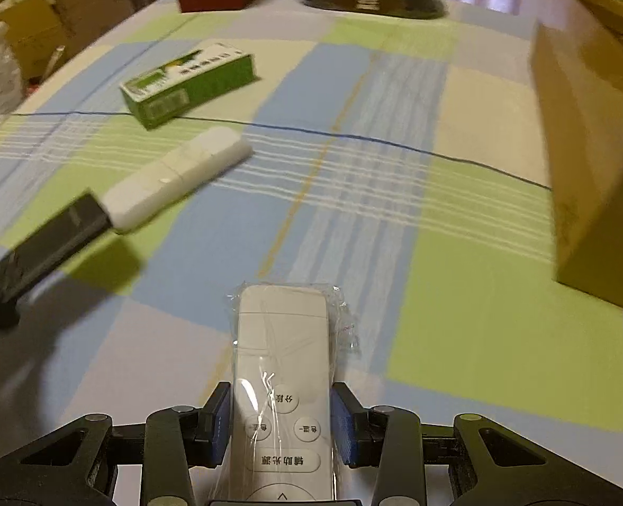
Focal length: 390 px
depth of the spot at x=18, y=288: 16cm
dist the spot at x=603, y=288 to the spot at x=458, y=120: 18cm
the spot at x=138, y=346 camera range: 18cm
